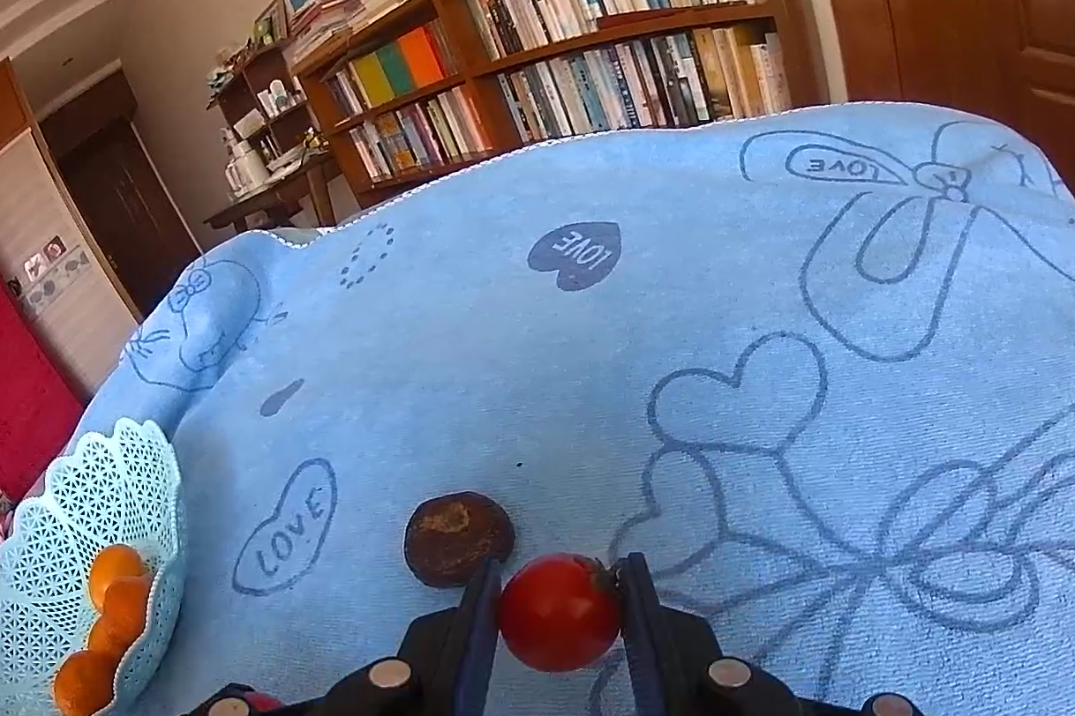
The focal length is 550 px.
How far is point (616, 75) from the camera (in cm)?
103.8
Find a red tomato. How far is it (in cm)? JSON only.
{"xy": [561, 612], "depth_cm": 11.2}
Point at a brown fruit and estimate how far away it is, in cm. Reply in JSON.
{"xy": [454, 533], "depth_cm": 18.7}
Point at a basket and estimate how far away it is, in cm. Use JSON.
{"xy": [115, 488], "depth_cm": 27.5}
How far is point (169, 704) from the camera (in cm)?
18.6
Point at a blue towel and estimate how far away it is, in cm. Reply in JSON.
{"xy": [895, 417], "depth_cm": 17.6}
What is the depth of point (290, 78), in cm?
183.2
